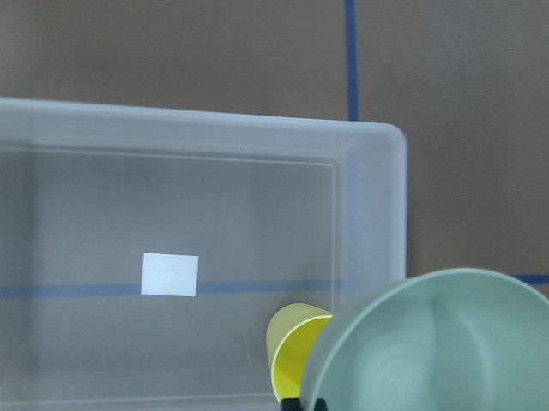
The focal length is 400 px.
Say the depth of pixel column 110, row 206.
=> It's roughly 33.0 centimetres from the lens.
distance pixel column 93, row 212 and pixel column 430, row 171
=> Just about 30.6 centimetres.
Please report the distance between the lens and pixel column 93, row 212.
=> It's about 32.8 centimetres away.
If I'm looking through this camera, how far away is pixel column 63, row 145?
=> 32.2 centimetres, roughly.
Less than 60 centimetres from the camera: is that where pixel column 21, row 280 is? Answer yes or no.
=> yes
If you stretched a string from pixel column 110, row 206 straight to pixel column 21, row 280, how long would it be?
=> That's roughly 9.0 centimetres.
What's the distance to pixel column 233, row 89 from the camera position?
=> That's 35.0 centimetres.
